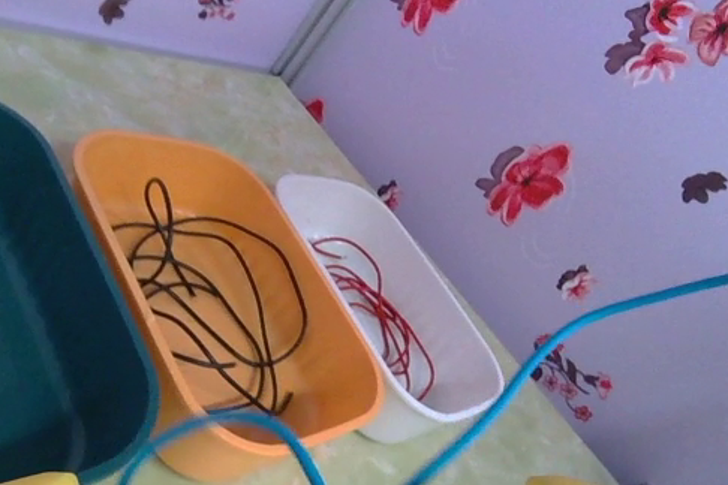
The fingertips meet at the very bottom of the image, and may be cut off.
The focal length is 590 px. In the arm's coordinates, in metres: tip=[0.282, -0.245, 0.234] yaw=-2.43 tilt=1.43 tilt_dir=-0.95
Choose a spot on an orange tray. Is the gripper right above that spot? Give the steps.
Orange tray: at (331, 377)
Spot straight below the gripper: below the picture
Offset right in the picture ≈ 0.148 m
Offset up in the picture ≈ 0.231 m
Picture right, in the arm's axes = (cos(yaw), sin(yaw)) = (cos(-2.43), sin(-2.43)) = (-0.757, -0.653)
Picture up, in the arm's axes = (-sin(yaw), cos(yaw)) = (0.653, -0.757)
Move = offset right * picture right + offset up * picture up = 0.148 * (-0.757, -0.653) + 0.231 * (0.653, -0.757) = (0.039, -0.272) m
New position = tip + move = (0.282, -0.245) + (0.039, -0.272) = (0.321, -0.517) m
Distance to move = sqrt(0.039^2 + (-0.272)^2) = 0.275 m
Lined up (within 0.02 m)? 0.275 >= 0.02, so no
